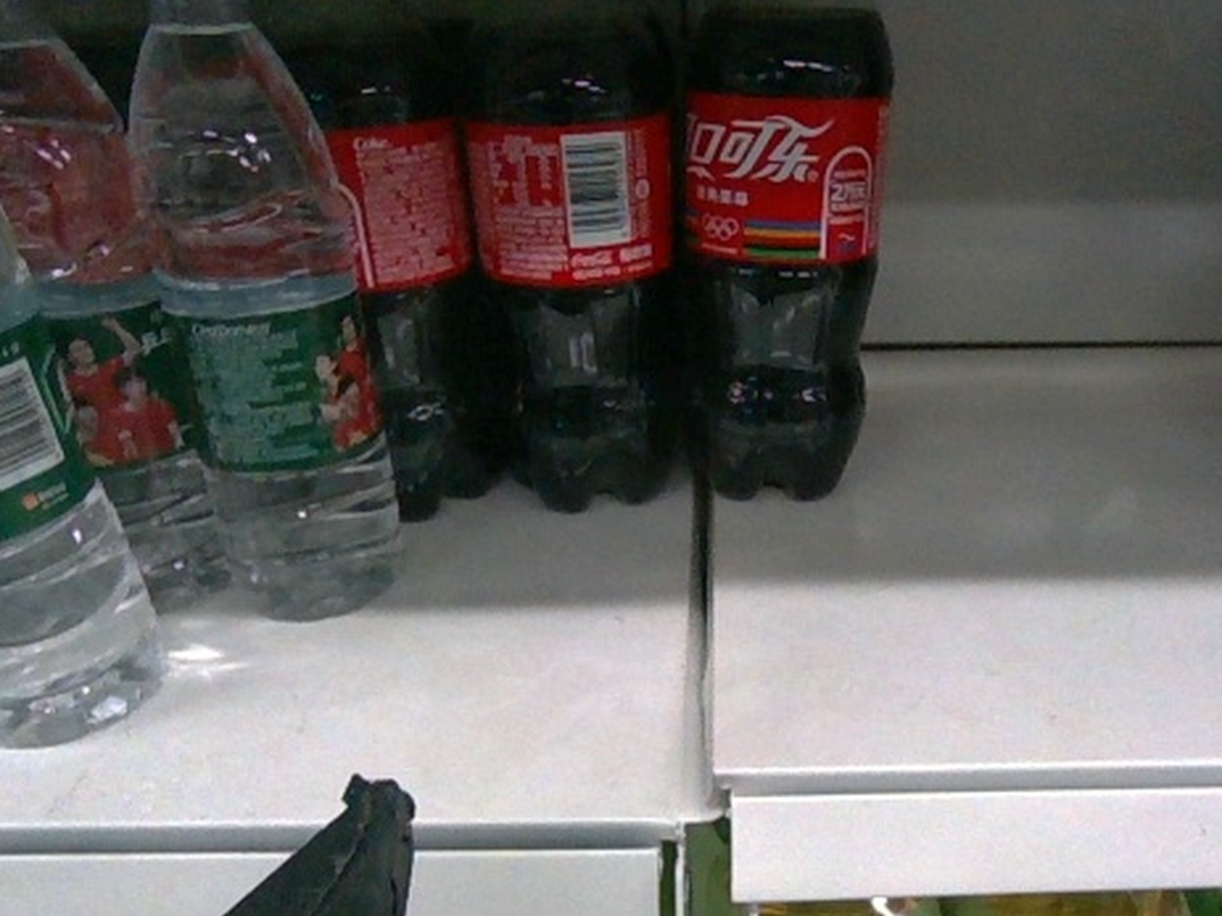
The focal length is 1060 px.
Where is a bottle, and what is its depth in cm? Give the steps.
Position in the image: (787, 75)
Opposite edges: (686, 201), (878, 207)
Apparent size = sqrt((878 - 686)^2 + (207 - 201)^2) = 192 px
True size ≈ 7.3 cm
Distance = focal length * true size / apparent size = 1060 * 7.3 / 192 = 40.3 cm
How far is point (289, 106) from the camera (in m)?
0.320
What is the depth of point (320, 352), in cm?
34.4
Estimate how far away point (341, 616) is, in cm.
39.0
